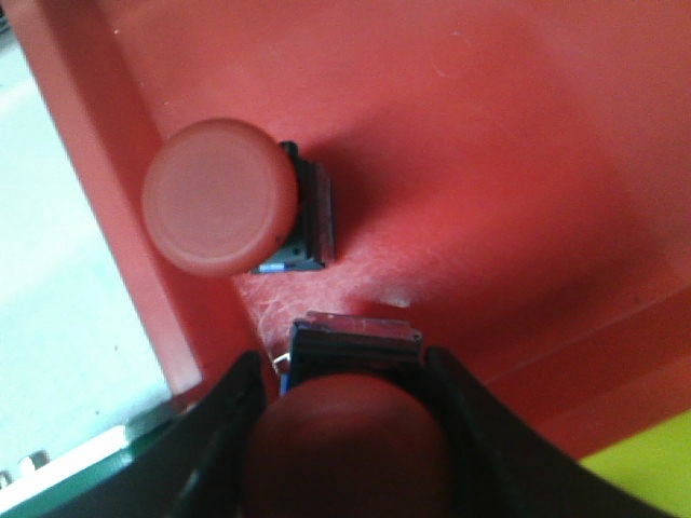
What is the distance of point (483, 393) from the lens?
0.094m

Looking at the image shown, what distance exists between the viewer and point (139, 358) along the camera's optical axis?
0.692 feet

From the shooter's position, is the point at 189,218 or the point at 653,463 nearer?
the point at 189,218

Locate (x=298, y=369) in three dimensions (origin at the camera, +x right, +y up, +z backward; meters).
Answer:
(-0.009, -0.027, -0.115)

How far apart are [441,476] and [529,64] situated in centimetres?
15.4

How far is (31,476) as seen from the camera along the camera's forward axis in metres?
0.140

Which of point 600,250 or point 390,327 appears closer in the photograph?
point 390,327

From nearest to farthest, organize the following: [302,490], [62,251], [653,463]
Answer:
[302,490], [653,463], [62,251]

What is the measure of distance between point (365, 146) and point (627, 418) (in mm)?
123

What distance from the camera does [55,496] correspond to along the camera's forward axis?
0.448 ft

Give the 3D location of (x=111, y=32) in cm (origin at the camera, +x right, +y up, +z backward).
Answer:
(-9.3, 8.6, -21.7)

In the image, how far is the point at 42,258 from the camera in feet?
0.725

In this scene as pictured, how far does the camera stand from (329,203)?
0.194 meters

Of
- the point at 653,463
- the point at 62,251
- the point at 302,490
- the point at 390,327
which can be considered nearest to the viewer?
the point at 302,490

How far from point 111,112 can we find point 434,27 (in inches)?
4.86

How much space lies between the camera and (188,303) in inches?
7.06

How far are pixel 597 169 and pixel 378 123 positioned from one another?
0.078 meters

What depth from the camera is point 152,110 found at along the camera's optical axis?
21.4 cm

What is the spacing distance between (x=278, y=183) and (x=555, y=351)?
114 millimetres

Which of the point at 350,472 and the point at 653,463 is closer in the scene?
the point at 350,472

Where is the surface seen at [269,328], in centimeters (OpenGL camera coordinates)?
(-2.7, -3.1, -20.0)

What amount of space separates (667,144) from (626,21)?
4.5 cm

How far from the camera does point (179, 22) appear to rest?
215 millimetres
